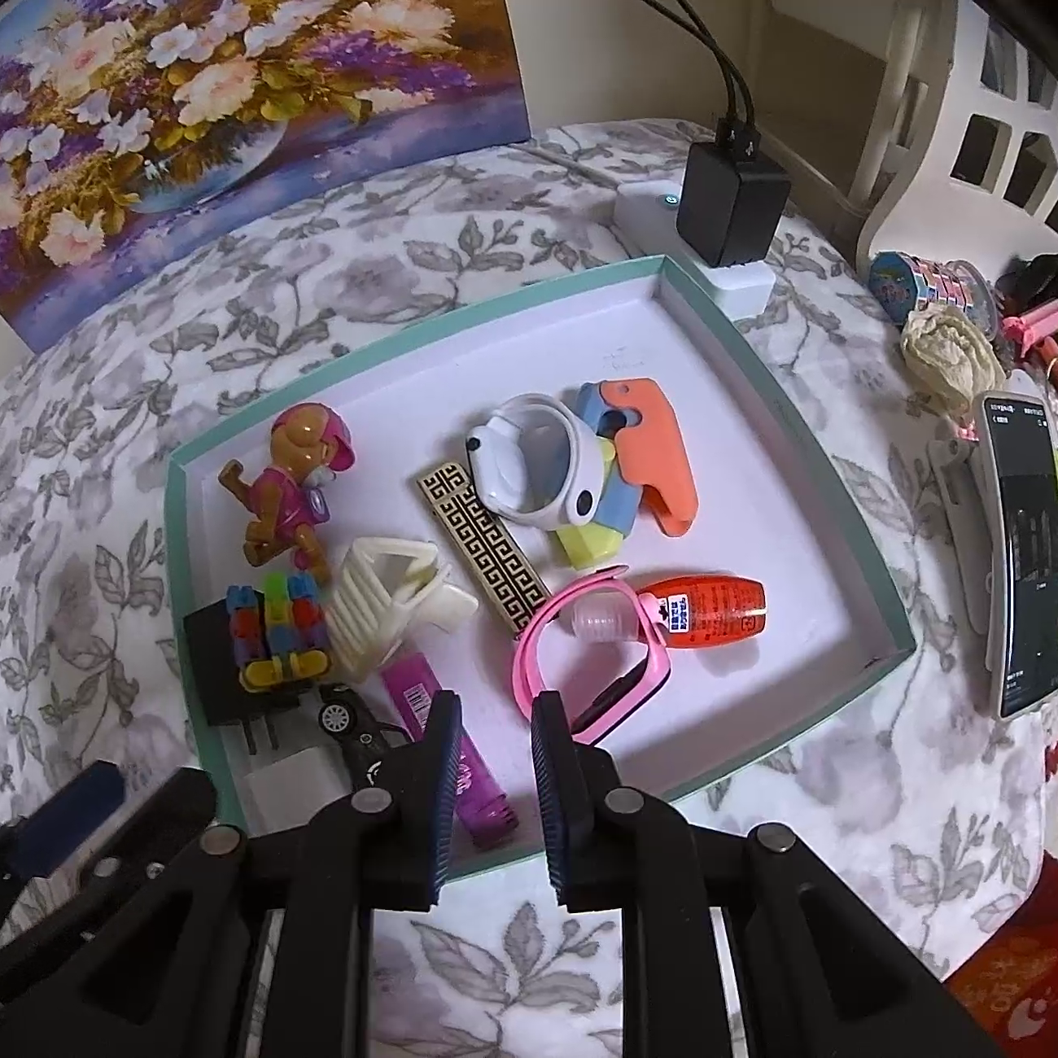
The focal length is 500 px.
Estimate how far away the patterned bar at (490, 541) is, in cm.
19.2
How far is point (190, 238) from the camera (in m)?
0.333
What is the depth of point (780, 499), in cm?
20.2
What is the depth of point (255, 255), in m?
0.315
